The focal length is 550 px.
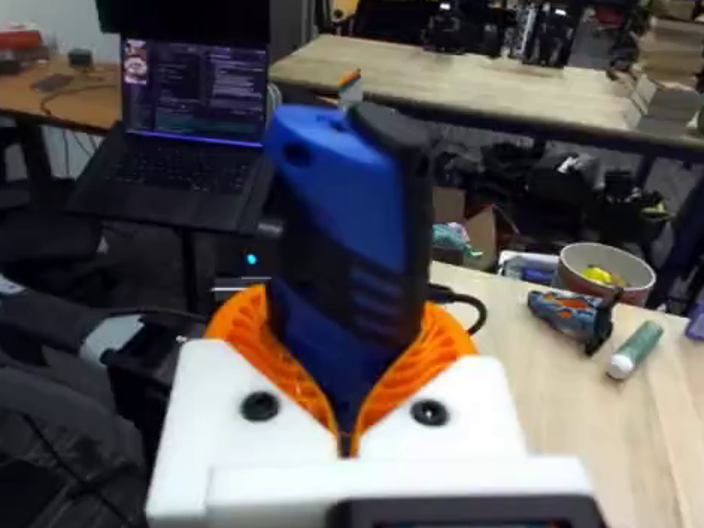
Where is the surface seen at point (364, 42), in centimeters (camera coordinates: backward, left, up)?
(-260.8, -5.9, 106.5)

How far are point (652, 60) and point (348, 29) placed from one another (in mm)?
1846

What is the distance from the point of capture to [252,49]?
1.039 meters

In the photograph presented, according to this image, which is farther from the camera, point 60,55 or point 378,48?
point 378,48

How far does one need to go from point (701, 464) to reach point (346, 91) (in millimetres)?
1121

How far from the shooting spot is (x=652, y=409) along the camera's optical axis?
0.689 meters

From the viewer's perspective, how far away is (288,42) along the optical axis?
102.19 inches

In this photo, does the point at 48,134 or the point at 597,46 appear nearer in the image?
the point at 48,134

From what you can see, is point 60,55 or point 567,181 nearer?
point 60,55

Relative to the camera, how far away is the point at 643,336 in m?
0.764

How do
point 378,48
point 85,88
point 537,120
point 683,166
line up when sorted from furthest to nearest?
point 683,166
point 378,48
point 537,120
point 85,88

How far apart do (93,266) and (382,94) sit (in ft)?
4.318

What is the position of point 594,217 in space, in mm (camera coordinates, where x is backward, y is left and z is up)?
(-2470, -1076, 210)

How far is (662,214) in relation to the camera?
2.415 m

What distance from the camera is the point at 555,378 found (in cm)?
72.0

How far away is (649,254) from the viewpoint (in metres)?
2.536

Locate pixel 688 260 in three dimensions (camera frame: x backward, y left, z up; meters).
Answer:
(-2.184, -1.313, 0.015)

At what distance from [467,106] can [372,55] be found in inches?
27.08

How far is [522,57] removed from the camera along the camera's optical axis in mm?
2478

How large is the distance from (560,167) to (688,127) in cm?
67.7

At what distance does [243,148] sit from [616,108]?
5.048 feet

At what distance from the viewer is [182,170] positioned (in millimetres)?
1044

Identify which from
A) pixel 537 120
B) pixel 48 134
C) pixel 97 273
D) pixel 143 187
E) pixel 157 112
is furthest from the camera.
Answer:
pixel 48 134
